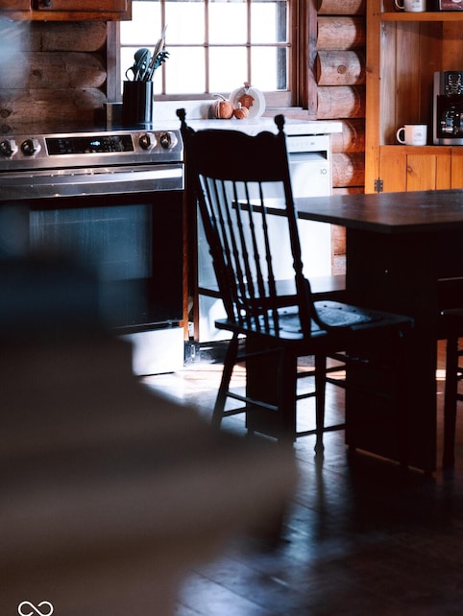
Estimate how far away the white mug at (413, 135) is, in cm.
670.7
